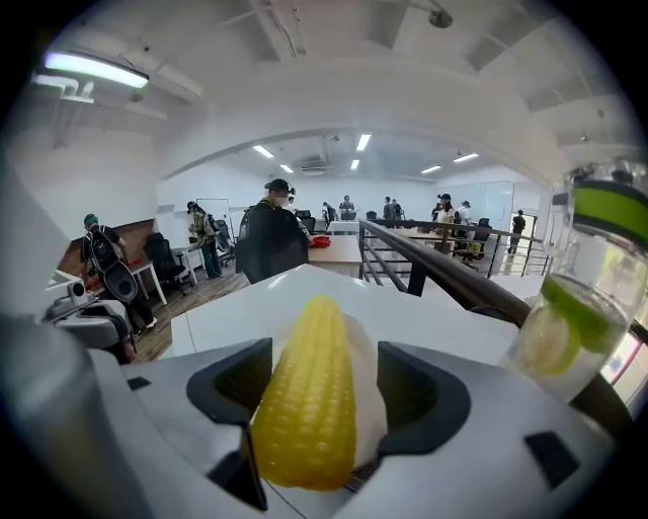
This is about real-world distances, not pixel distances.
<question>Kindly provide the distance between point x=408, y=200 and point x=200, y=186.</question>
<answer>661 cm.</answer>
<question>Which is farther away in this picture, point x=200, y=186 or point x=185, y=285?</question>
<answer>Point x=200, y=186.</answer>
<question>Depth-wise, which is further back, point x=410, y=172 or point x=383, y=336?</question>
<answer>Point x=410, y=172.</answer>
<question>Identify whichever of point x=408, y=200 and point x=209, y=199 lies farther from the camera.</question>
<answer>Point x=408, y=200.</answer>
